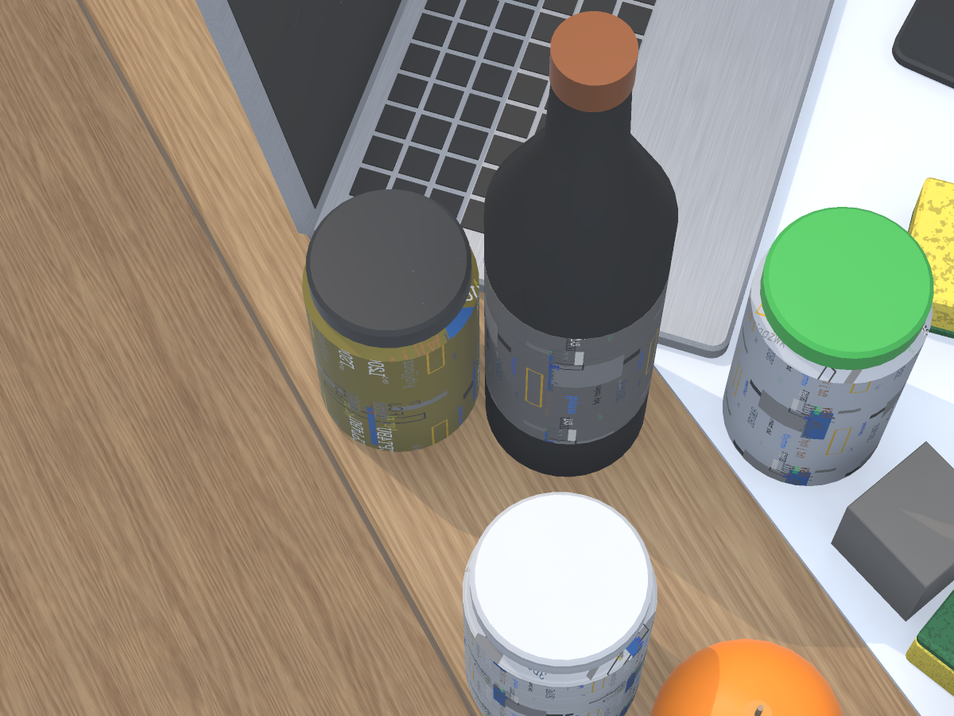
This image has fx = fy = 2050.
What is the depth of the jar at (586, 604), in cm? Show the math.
True span ≈ 7.7 cm
Endpoints: (463, 604), (656, 604)
Span in pixels = 656 − 463 = 193 px
Distance from the camera = focal length × true span / span in pixels = 2050 × 7.7 / 193 = 81.8 cm
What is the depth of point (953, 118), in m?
1.03
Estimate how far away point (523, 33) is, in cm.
103.7
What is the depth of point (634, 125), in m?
1.01
